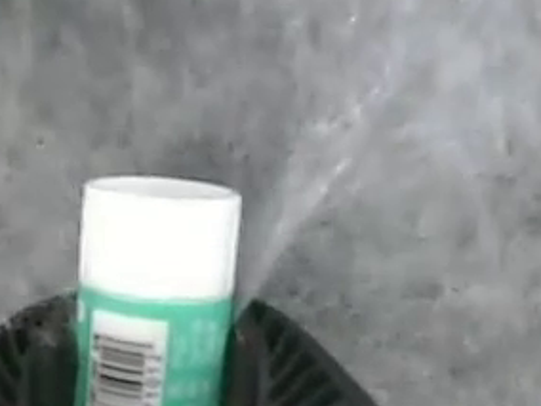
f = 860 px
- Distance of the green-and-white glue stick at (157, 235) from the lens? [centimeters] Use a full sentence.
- The distance between the lens and the green-and-white glue stick at (157, 235) is 10.8 cm.
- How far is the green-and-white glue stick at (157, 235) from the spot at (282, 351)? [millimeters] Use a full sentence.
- The Euclidean distance from the green-and-white glue stick at (157, 235) to the spot at (282, 351) measures 24 mm.
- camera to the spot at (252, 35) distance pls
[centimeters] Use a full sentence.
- The z-distance from the camera to the spot at (252, 35) is 12.6 cm.
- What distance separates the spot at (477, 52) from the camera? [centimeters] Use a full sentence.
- The spot at (477, 52) is at a depth of 13.0 cm.
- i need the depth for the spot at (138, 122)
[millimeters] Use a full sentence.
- From the viewpoint of this photo, the spot at (138, 122) is 127 mm away.
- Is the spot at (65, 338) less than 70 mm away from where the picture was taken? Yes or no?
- No.
